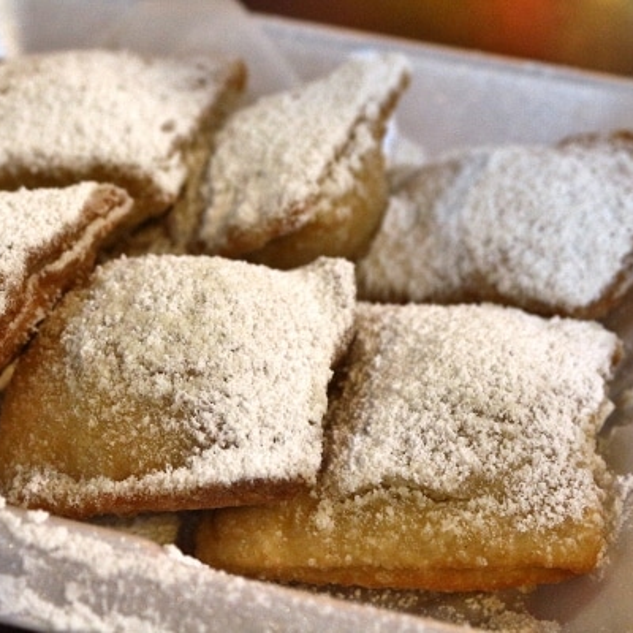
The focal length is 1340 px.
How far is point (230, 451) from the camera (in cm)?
23.1
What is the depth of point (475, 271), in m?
0.280
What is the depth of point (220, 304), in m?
0.245
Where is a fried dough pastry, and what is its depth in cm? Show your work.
Location: (445, 459)
Opposite edges: (220, 567), (619, 355)
Size in the image = sqrt((619 - 220)**2 + (567 - 355)**2) = 452 px
Real size ~ 8.0 cm
Depth = focal length * real size / size in the image = 1340 * 8.0 / 452 = 23.7 cm
